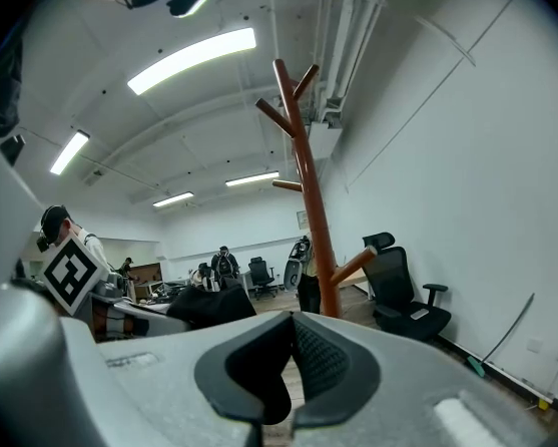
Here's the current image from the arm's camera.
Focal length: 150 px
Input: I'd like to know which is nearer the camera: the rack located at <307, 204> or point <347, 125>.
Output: The rack located at <307, 204>
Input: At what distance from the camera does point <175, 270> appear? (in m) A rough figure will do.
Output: 4.6 m
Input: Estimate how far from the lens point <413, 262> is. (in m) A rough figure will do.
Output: 1.2 m
